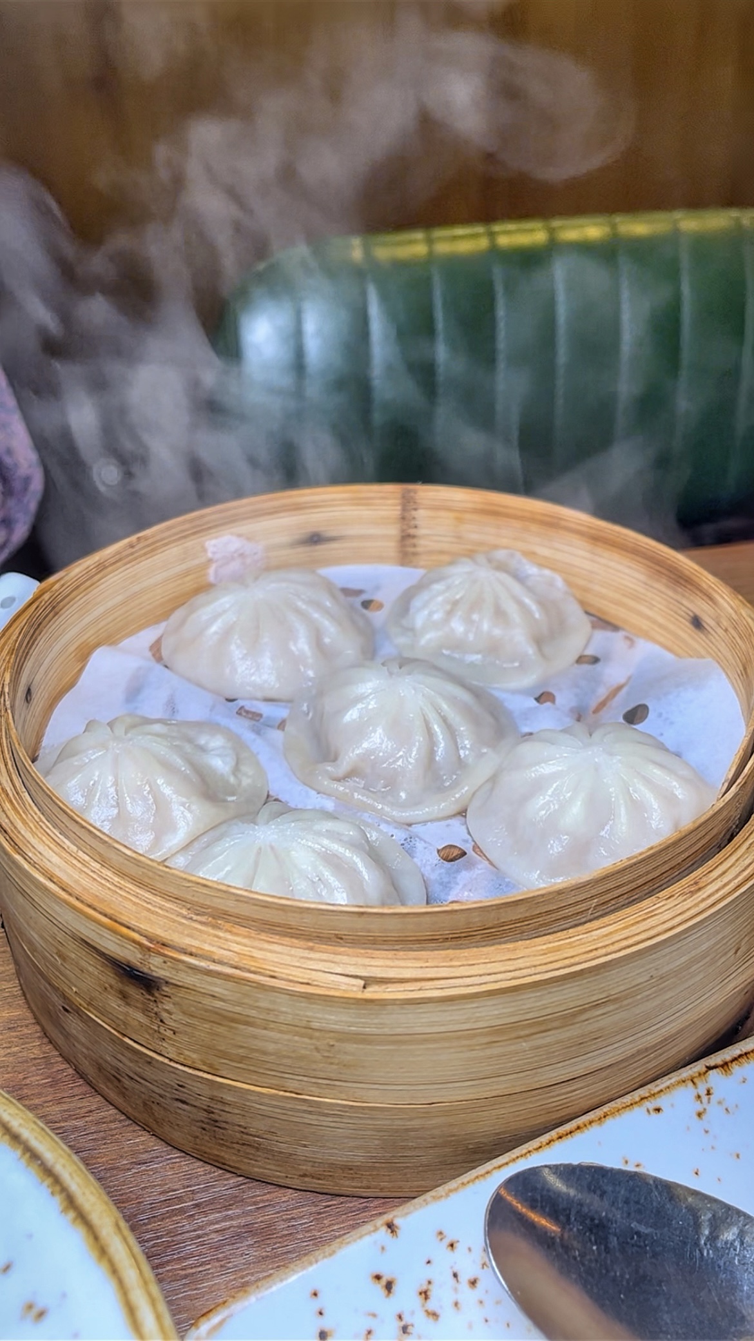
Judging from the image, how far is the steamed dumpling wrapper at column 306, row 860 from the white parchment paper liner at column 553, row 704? My estimate is 4.0 in.
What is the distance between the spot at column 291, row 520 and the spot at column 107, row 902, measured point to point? That's roughly 6.9 in.
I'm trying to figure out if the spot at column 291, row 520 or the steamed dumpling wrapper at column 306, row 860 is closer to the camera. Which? The steamed dumpling wrapper at column 306, row 860 is nearer.
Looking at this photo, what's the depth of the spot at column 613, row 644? 15.2 in, roughly.
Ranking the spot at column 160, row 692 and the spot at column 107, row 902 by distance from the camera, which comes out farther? The farther one is the spot at column 160, row 692.
